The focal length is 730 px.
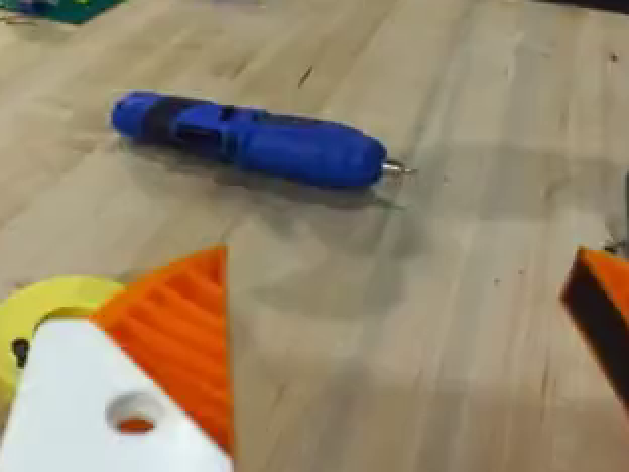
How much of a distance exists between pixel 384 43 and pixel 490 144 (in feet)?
0.71

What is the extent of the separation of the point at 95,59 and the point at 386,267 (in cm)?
38.7

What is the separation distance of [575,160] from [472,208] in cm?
12.5

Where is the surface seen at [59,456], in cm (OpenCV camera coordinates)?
(-4.2, 3.6, 11.6)

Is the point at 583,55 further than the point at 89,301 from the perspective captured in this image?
Yes

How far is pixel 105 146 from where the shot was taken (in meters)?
0.56

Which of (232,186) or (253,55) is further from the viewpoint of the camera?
(253,55)

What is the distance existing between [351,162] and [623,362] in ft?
1.04

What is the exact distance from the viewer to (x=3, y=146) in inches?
21.53

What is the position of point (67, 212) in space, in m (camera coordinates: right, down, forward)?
(-0.168, -0.016, 0.484)

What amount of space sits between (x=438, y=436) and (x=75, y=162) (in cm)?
33.2

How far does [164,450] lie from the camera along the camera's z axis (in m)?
0.12

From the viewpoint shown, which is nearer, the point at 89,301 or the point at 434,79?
the point at 89,301

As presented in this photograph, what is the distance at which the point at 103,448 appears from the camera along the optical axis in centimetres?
11.9

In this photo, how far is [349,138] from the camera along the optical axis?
0.52 meters

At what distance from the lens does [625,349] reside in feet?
0.68

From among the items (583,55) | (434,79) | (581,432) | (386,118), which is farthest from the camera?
(583,55)

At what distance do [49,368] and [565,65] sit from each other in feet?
2.39

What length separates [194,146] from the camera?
1.773 feet

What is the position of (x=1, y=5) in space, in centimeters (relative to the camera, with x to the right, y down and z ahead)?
(-34.9, -25.8, 78.4)

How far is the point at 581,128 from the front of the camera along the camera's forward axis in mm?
657

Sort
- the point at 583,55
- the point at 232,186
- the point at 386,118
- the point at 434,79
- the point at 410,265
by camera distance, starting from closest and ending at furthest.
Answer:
the point at 410,265
the point at 232,186
the point at 386,118
the point at 434,79
the point at 583,55

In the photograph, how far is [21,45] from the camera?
0.70 m
